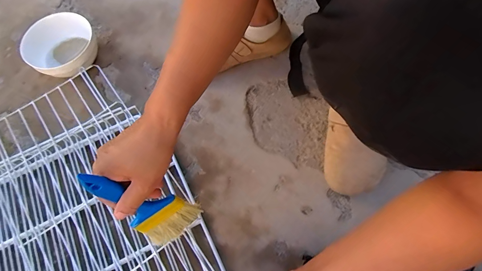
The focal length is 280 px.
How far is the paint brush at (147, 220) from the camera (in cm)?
35.0
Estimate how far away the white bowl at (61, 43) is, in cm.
59.7
